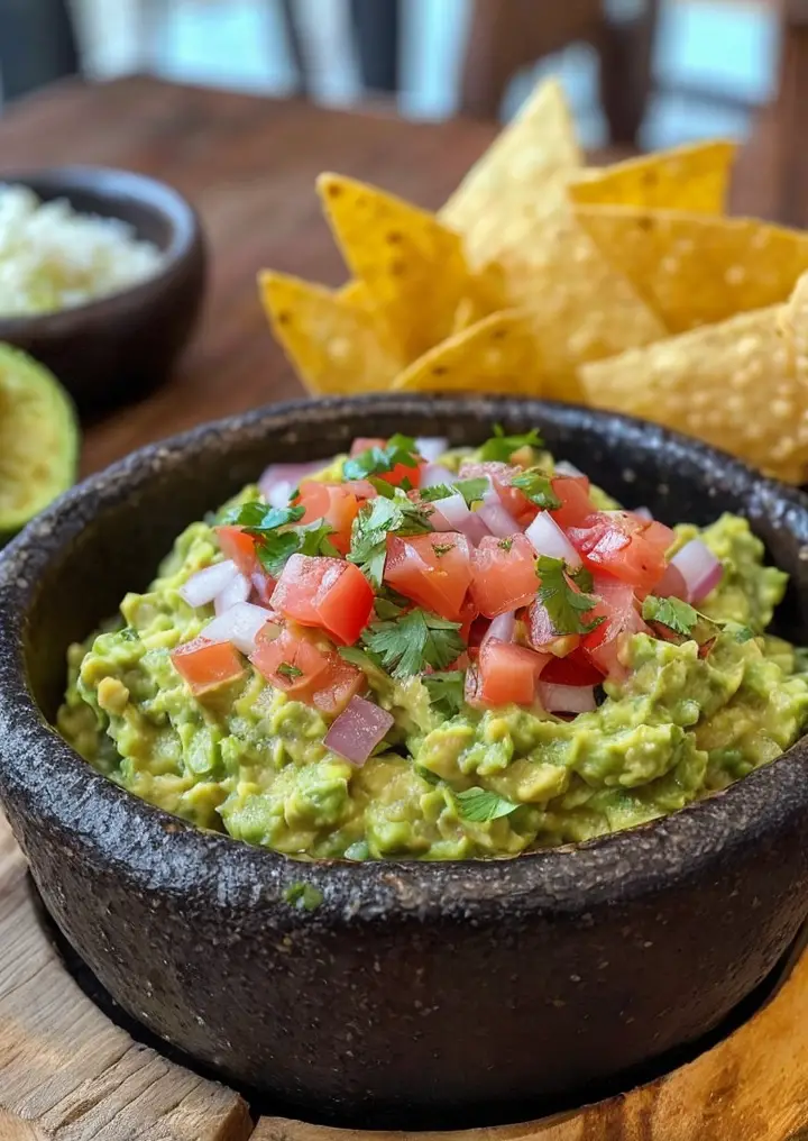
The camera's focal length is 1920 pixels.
1. please estimate depth for the cilantro leaf located at (414, 642)
(in cm) Number only.
33.4
2. please estimate depth for the diced red onion located at (238, 626)
(in cm) Number only.
34.6
3. please estimate depth for the diced tomato located at (623, 548)
(in cm) Number only.
35.4
4. please estimate depth for the tortilla chip located at (516, 179)
(in cm) Number only.
52.4
5. How far does the diced tomato located at (623, 548) extend at its longest in cm? Number only.
1.9
6. I'm about to grab the diced red onion located at (238, 626). How wide is it in cm? Number only.
0.9
